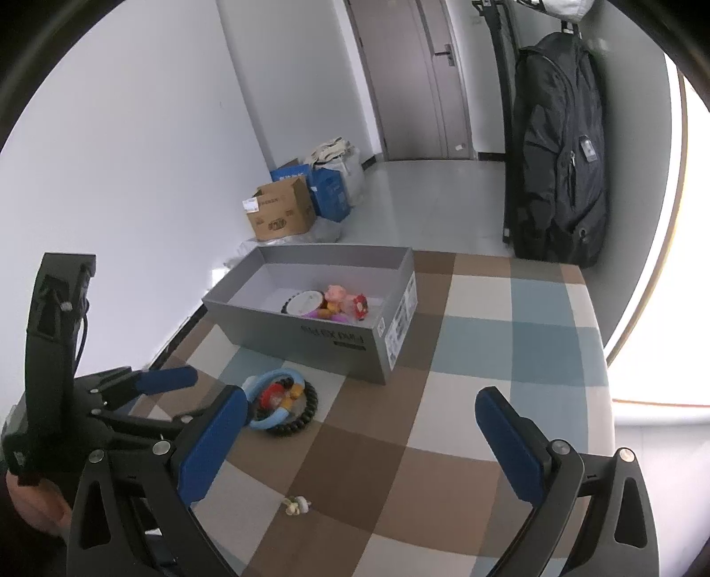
### Judging by depth only, is pixel <408, 381> nearer to the viewer than the black bag?
yes

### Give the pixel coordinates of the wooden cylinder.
I can't tell, because I don't see any wooden cylinder.

